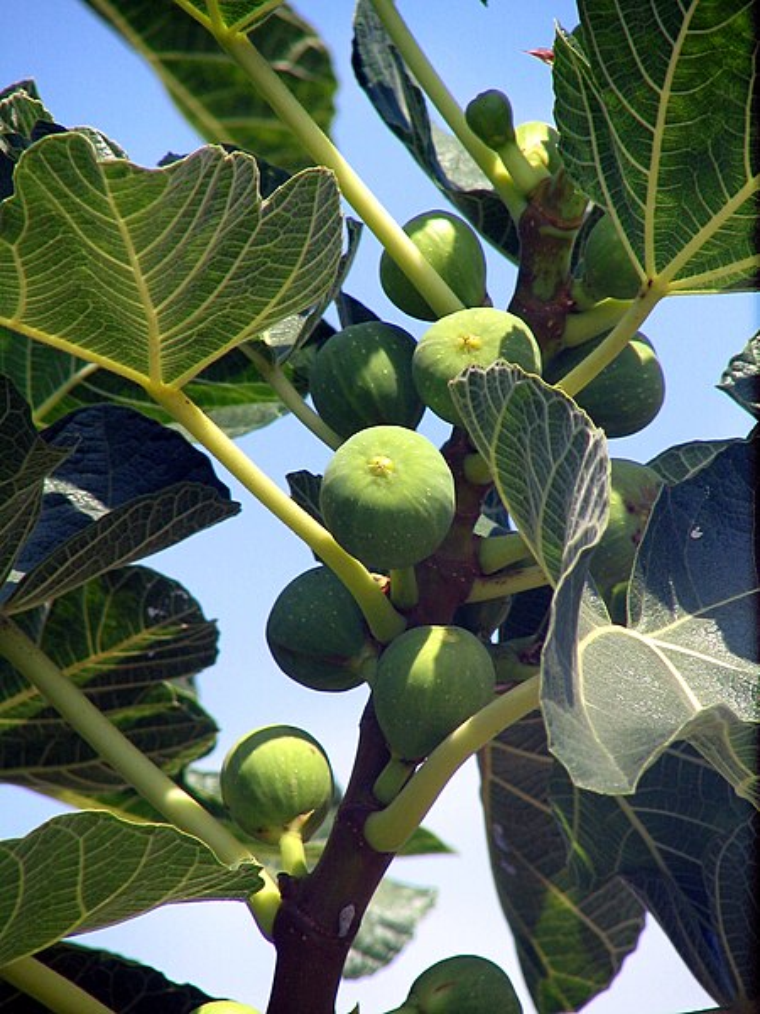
I want to know how far the unripe fig located at <387, 497> is from the camera. [metres] Reply in plain English.
I'd estimate 0.633 m.
How far away does the surface at <279, 264> sit from the point where this was shot in metres? Reply in plain English.
About 0.654 m.
Looking at this photo, what's the depth of the thin green stem located at <342, 171> in metres? Reply in plain English.
0.693 m.
How far off is the thin green stem located at <342, 171> from the unripe fig located at <387, 497> in metres? Reply in plain English.
Estimated: 0.118 m.
How far from the camera would you say the surface at <363, 511> is in metres? Reply in plain English.
Roughly 0.636 m from the viewpoint.
At what distance from the camera does the surface at <402, 769> appear in metres? Reply in plain English.
Close to 0.654 m.
Quick one: depth of the surface at <671, 71> in metres? Reply in plain English.
It's 0.652 m away.
